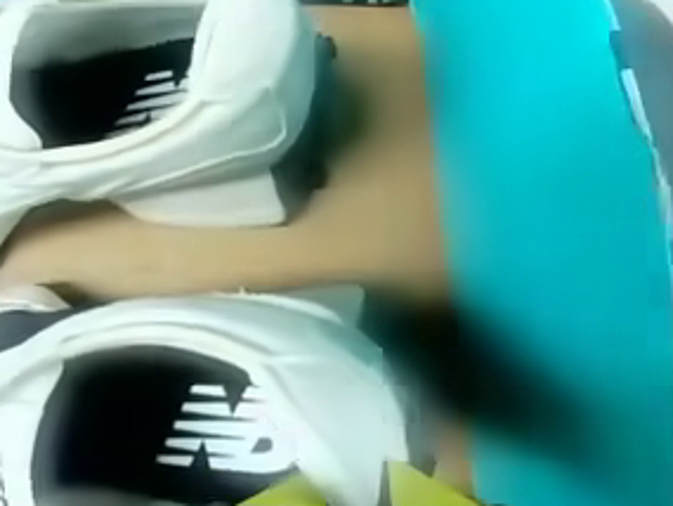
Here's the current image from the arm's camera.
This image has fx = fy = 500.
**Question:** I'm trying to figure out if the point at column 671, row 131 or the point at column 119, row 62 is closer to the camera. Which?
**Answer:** The point at column 119, row 62.

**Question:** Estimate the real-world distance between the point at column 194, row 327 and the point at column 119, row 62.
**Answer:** 13.0 centimetres.

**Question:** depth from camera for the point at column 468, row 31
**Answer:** 17.3 centimetres.

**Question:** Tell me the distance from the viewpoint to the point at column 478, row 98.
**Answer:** 17.5 centimetres.

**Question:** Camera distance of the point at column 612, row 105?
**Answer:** 9.4 centimetres.

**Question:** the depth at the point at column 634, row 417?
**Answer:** 9.6 centimetres.

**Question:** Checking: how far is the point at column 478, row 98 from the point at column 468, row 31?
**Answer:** 2.7 centimetres.

